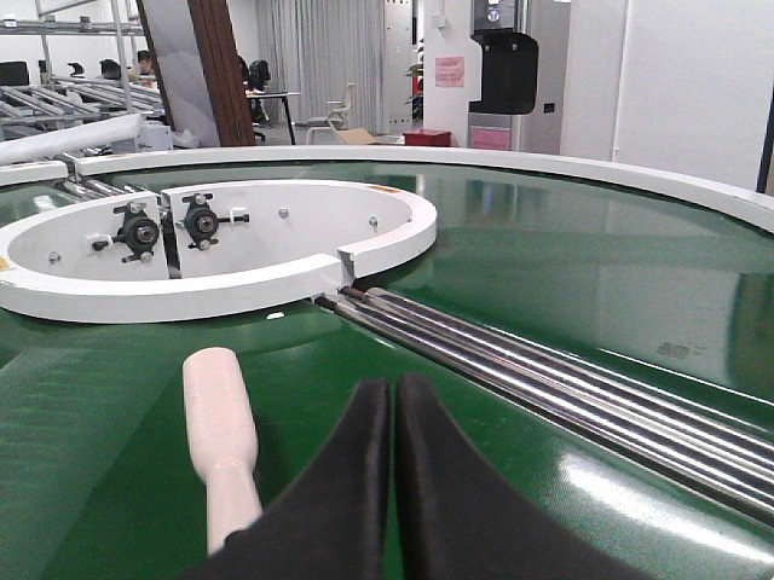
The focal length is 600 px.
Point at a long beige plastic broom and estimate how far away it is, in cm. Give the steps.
Pixel: (219, 405)
Edge pixels: (189, 454), (257, 442)
Size in the image = sqrt((257 - 189)^2 + (454 - 442)^2) = 69 px
Real size: about 3.9 cm
Depth = focal length * real size / size in the image = 600 * 3.9 / 69 = 33.9 cm
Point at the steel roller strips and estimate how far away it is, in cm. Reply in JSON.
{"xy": [544, 376], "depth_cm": 51.1}
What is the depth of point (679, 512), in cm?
35.0
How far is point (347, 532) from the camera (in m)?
0.072
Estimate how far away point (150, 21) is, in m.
2.193
